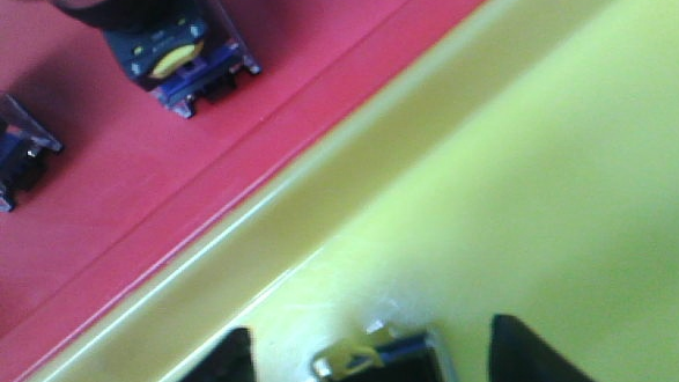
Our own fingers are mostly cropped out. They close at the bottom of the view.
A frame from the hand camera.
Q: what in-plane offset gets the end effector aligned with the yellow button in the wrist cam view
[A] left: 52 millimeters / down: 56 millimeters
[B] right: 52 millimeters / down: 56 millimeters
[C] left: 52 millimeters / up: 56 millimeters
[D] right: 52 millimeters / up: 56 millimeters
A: C
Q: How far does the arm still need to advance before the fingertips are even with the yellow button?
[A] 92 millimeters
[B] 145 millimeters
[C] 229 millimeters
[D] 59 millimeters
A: D
